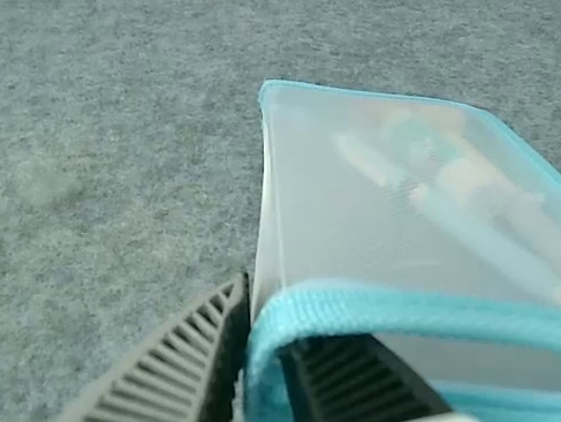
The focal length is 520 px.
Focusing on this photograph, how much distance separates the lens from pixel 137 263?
241 mm

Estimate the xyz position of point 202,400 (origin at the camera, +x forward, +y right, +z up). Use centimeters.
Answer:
(8.7, -1.3, -3.1)

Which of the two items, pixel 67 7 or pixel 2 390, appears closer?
pixel 2 390

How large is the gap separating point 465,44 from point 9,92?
0.292 meters

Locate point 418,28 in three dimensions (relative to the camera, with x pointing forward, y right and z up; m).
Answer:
(0.356, 0.096, 0.127)

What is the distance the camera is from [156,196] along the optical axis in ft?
0.877

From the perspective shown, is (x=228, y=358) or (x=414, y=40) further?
(x=414, y=40)

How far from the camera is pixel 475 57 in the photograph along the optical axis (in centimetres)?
33.3

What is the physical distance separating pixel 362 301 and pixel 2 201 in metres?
0.228

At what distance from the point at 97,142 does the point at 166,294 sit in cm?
11.2

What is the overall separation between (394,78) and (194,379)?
268mm

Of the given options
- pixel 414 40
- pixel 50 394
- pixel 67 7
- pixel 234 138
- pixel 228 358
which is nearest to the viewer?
pixel 228 358

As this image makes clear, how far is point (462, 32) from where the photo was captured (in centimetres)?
35.1

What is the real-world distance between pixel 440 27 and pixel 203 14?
170 millimetres

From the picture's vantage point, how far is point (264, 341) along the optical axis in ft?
0.348

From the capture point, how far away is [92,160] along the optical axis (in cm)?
28.6

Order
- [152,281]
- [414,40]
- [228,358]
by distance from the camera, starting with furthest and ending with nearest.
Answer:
[414,40], [152,281], [228,358]

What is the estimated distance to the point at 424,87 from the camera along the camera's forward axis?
12.36 inches

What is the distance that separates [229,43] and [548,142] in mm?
212

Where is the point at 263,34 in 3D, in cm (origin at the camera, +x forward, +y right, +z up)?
(36.0, -1.2, 12.3)

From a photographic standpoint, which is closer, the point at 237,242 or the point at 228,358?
the point at 228,358

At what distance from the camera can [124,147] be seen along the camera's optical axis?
0.292m

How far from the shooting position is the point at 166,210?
0.261m
